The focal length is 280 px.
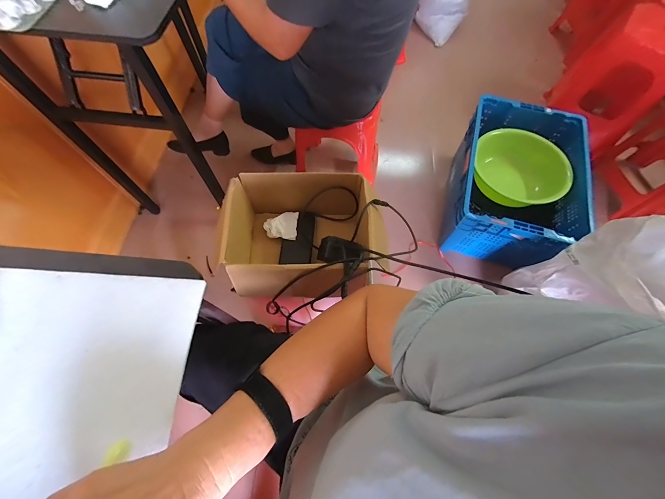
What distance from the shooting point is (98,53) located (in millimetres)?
881

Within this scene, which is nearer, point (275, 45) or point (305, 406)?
point (305, 406)

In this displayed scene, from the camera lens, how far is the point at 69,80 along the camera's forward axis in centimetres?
70.4

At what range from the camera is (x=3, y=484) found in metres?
0.246

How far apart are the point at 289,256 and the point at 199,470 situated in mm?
467

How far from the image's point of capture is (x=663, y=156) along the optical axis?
1.284 metres

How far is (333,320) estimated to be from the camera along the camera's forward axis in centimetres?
30.9

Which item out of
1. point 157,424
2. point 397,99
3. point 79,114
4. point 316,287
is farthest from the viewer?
point 397,99

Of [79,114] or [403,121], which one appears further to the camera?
[403,121]

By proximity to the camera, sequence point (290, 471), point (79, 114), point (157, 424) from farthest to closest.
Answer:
1. point (79, 114)
2. point (290, 471)
3. point (157, 424)

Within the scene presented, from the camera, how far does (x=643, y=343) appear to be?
0.449ft

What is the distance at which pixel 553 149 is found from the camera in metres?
1.029

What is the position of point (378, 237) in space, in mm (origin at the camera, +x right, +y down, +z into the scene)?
(92, -24, 567)

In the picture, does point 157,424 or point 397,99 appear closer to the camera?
point 157,424

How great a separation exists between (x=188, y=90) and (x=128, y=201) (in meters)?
0.750

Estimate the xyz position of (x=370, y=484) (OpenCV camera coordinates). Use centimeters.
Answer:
(2.7, 16.8, 20.4)

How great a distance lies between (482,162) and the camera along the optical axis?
43.14 inches

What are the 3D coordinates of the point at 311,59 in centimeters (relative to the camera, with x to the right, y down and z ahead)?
(-5.2, -46.6, 69.6)

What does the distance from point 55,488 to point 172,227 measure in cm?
103.5

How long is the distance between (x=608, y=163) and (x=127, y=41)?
1.688m

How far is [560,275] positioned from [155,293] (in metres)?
0.915

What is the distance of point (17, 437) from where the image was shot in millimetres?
261

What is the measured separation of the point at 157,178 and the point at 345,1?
1.116 metres
